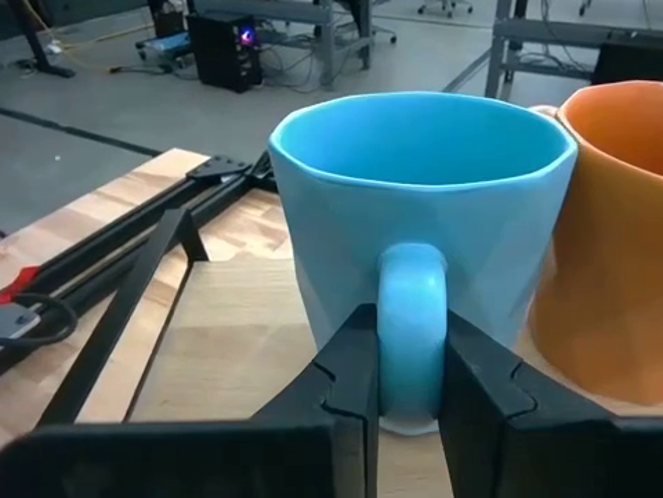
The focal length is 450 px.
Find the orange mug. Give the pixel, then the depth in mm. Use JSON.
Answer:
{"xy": [662, 237], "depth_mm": 114}

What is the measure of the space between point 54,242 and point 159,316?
19.8 centimetres

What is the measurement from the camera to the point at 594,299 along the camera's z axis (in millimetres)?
140

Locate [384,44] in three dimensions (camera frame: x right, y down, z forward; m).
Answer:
(0.499, -1.883, 4.098)

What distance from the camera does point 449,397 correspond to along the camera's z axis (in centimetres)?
8.4

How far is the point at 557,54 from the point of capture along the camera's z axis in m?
2.811

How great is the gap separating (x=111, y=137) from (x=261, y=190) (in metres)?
2.697

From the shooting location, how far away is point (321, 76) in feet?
11.338

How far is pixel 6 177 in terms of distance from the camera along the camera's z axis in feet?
8.441

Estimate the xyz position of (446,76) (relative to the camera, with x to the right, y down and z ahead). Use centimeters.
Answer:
(88.2, -130.9, 333.5)

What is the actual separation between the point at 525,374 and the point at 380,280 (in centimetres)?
3.4

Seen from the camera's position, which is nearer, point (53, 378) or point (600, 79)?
point (53, 378)

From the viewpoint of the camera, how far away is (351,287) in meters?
0.111

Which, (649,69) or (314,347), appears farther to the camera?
(649,69)

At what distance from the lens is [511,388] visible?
65 mm

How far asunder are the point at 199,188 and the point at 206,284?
37.9cm

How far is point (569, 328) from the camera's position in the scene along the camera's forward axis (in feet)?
0.507
